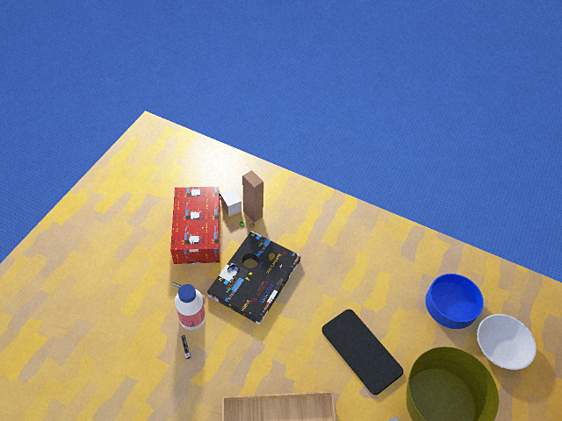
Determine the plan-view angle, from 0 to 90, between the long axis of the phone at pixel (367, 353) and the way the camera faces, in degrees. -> 40
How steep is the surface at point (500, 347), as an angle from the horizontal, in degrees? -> 0
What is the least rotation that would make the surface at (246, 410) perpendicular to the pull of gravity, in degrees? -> 0
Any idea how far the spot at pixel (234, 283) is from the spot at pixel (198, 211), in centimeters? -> 17.0
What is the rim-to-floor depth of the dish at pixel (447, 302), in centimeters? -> 3.1
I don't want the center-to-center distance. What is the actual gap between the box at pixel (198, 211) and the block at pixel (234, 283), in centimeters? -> 2.2
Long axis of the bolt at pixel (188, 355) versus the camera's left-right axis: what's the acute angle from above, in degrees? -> 71
